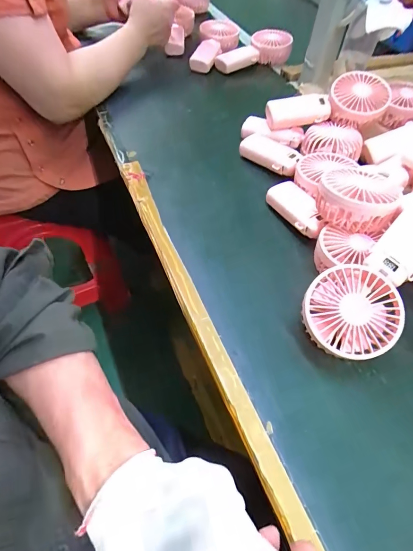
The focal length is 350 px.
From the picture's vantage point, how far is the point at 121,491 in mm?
220

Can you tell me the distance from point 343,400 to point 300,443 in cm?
6.0

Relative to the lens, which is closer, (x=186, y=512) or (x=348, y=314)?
(x=186, y=512)

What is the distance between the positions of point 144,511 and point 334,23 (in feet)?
2.40

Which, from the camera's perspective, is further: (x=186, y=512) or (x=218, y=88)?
(x=218, y=88)

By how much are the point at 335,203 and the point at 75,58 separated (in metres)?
0.53

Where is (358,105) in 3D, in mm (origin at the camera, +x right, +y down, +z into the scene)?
(222, -249, 511)

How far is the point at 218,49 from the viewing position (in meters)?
0.74

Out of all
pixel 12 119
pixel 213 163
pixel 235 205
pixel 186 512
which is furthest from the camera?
pixel 12 119

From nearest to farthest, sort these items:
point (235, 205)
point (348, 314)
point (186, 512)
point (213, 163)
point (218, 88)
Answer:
point (186, 512) < point (348, 314) < point (235, 205) < point (213, 163) < point (218, 88)

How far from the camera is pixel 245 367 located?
0.34 metres

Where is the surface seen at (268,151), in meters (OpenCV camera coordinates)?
(0.089, -0.180, 0.508)

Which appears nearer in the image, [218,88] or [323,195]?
[323,195]

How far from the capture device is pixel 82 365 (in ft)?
0.93

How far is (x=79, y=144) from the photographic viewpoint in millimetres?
714

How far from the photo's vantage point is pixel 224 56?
0.69 m

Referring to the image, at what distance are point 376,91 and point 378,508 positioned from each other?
53.3cm

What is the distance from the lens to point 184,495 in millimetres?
216

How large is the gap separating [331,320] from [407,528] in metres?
0.16

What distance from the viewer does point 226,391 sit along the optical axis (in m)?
0.32

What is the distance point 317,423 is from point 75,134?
671 millimetres

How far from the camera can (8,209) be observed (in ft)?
2.37

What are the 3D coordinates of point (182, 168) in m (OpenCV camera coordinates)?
(-0.034, -0.150, 0.493)
